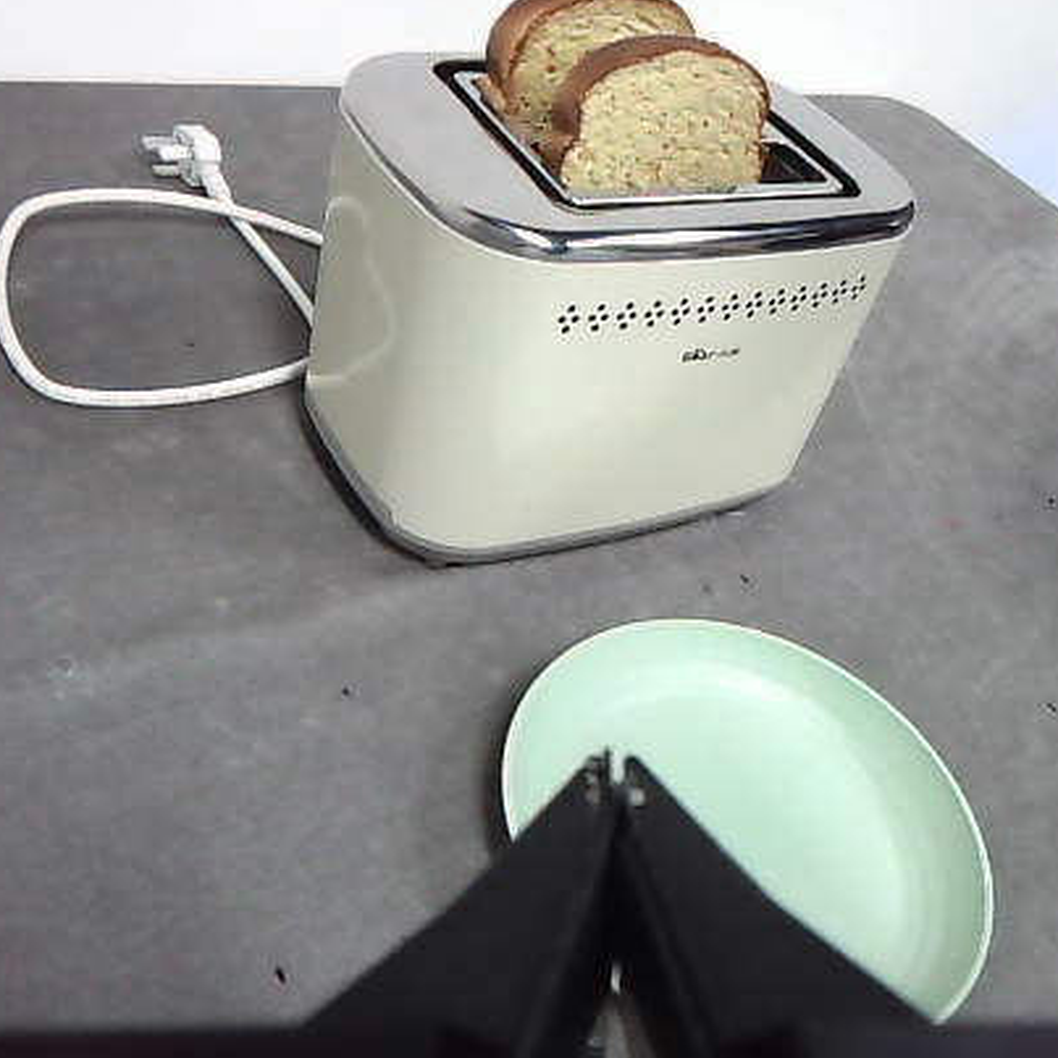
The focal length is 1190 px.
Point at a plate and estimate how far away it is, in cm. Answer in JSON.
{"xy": [807, 775], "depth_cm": 50.8}
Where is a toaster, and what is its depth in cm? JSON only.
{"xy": [550, 368], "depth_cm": 47.2}
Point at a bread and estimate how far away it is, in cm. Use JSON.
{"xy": [655, 114], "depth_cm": 46.9}
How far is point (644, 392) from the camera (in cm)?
51.1
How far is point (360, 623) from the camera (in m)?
0.52
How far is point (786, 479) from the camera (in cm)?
63.7
